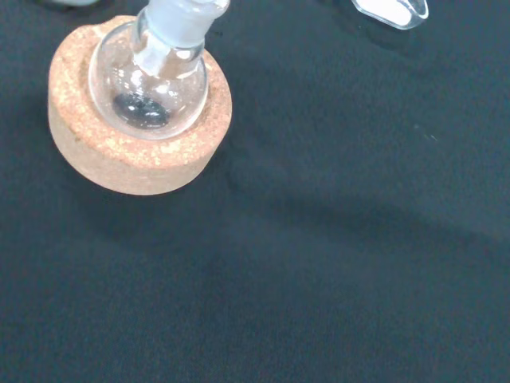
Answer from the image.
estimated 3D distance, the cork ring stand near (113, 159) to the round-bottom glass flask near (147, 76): 4cm.
